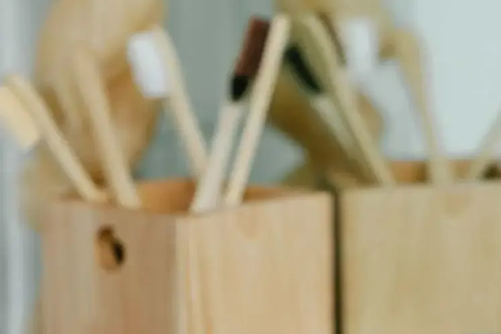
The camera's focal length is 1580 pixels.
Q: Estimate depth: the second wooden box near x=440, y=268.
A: roughly 826 mm
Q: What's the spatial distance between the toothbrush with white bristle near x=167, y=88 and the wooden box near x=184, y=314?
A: roughly 119 mm
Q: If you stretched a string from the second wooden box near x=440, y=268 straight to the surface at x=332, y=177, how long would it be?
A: roughly 110 mm
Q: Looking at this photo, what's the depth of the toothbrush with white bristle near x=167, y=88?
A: roughly 794 mm
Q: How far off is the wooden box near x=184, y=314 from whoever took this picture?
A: roughly 761 mm
